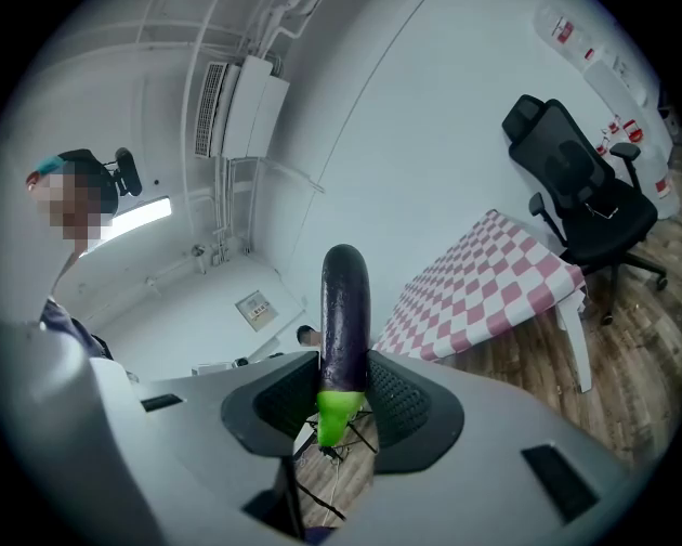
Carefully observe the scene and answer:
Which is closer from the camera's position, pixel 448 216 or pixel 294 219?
pixel 448 216

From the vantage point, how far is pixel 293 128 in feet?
4.01

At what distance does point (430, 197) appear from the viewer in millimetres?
983

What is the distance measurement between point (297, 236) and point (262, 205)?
2.254 ft

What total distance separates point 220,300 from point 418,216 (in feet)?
7.86

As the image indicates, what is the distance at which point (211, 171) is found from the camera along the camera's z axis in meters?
1.28

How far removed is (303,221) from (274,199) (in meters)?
0.51

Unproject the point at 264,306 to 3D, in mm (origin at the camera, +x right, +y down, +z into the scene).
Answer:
(-1038, 451, 2089)

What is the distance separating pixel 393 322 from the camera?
1031 mm

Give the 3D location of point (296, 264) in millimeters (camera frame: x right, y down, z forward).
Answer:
(-595, -107, 2117)

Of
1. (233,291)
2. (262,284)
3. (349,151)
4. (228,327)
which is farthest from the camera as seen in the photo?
(262,284)

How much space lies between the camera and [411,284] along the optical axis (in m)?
1.33

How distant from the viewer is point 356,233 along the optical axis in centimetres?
142.6

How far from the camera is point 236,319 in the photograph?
181.6 centimetres

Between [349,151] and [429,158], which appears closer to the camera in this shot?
[429,158]

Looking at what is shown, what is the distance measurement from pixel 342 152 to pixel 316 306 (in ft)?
6.12

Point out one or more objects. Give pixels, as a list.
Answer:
- eggplant (345, 311)
- stem (333, 413)

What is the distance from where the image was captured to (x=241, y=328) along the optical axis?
178.4 cm
